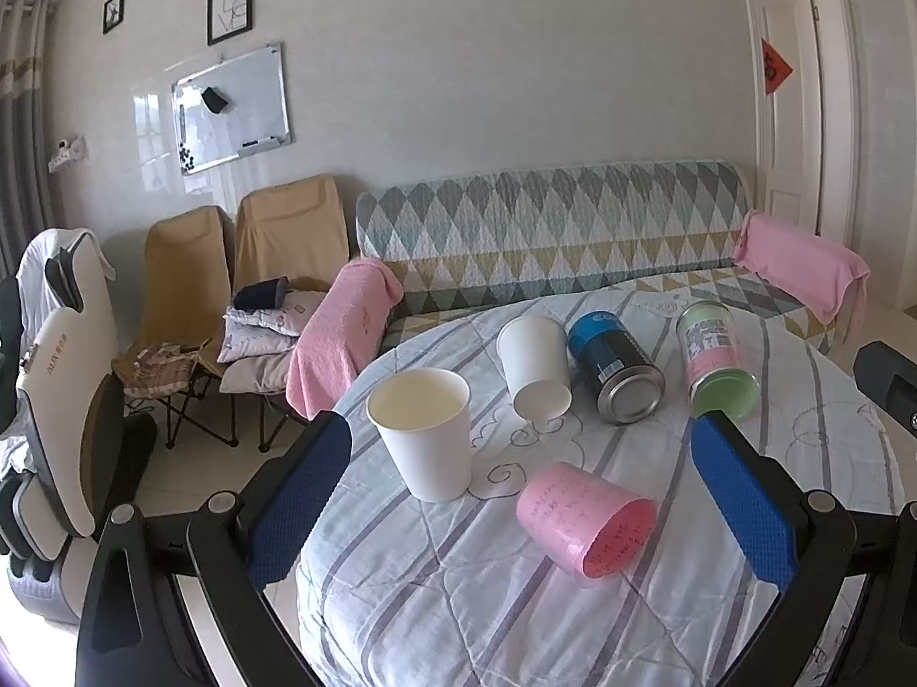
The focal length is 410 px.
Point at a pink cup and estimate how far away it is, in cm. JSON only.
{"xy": [588, 523], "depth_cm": 19.6}
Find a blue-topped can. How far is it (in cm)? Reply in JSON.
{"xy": [615, 366], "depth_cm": 33.6}
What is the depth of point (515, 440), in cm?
33.7
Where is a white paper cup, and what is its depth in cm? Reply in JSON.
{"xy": [417, 411], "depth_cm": 26.7}
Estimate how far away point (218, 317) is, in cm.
138.4
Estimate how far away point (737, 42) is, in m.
1.46
